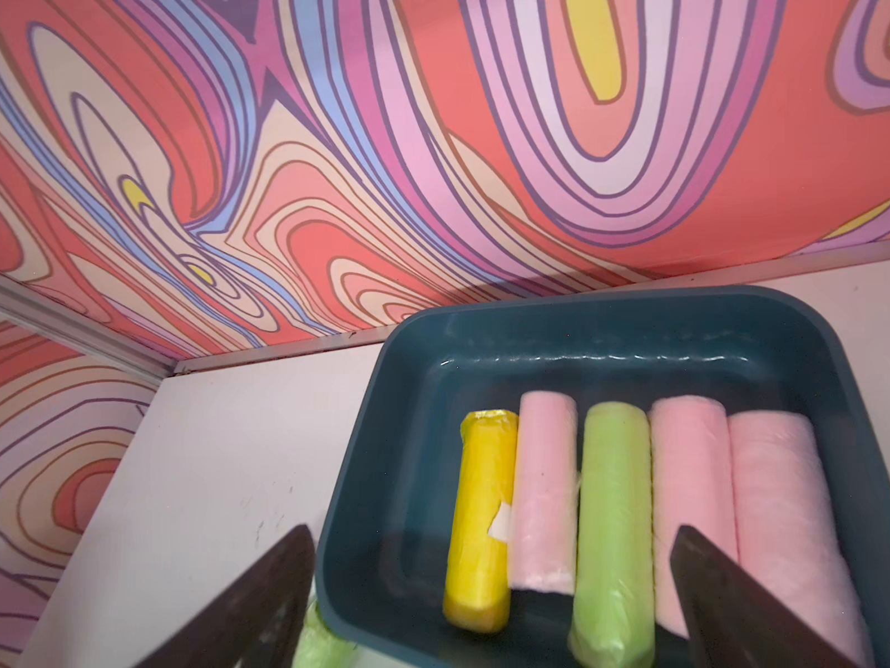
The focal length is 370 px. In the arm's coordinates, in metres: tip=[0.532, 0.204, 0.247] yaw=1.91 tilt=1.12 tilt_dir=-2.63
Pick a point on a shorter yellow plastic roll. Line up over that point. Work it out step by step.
Shorter yellow plastic roll: at (478, 578)
Spot straight below the gripper: (588, 593)
Gap right in the picture ~ -0.078 m
Gap up in the picture ~ 0.011 m
Picture right, in the arm's axes = (cos(yaw), sin(yaw)) = (cos(1.91), sin(1.91)) = (-0.333, 0.943)
Picture up, in the arm's axes = (-sin(yaw), cos(yaw)) = (-0.943, -0.333)
Move = gap right * picture right + gap up * picture up = -0.078 * (-0.333, 0.943) + 0.011 * (-0.943, -0.333) = (0.016, -0.077) m
Target = tip + move = (0.532, 0.204) + (0.016, -0.077) = (0.548, 0.127) m
Distance to move = sqrt(0.016**2 + (-0.077)**2) = 0.079 m
Lined up to begin with (within 0.02 m)? 0.079 >= 0.02, so no
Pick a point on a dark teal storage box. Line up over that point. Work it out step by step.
Dark teal storage box: at (745, 346)
Spot straight below the gripper: (588, 593)
Gap right in the picture ~ 0.144 m
Gap up in the picture ~ 0.156 m
Picture right, in the arm's axes = (cos(yaw), sin(yaw)) = (cos(1.91), sin(1.91)) = (-0.333, 0.943)
Picture up, in the arm's axes = (-sin(yaw), cos(yaw)) = (-0.943, -0.333)
Move = gap right * picture right + gap up * picture up = 0.144 * (-0.333, 0.943) + 0.156 * (-0.943, -0.333) = (-0.195, 0.084) m
Target = tip + move = (0.532, 0.204) + (-0.195, 0.084) = (0.337, 0.288) m
Distance to move = sqrt((-0.195)**2 + 0.084**2) = 0.212 m
Lined up to begin with (within 0.02 m)? 0.212 >= 0.02, so no
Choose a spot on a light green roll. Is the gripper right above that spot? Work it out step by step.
Light green roll: at (611, 636)
Spot straight below the gripper: (588, 593)
Gap right in the picture ~ 0.011 m
Gap up in the picture ~ -0.020 m
Picture right, in the arm's axes = (cos(yaw), sin(yaw)) = (cos(1.91), sin(1.91)) = (-0.333, 0.943)
Picture up, in the arm's axes = (-sin(yaw), cos(yaw)) = (-0.943, -0.333)
Move = gap right * picture right + gap up * picture up = 0.011 * (-0.333, 0.943) + (-0.020) * (-0.943, -0.333) = (0.015, 0.017) m
Target = tip + move = (0.532, 0.204) + (0.015, 0.017) = (0.547, 0.221) m
Distance to move = sqrt(0.015**2 + 0.017**2) = 0.023 m
Lined up (within 0.02 m)? 0.023 >= 0.02, so no
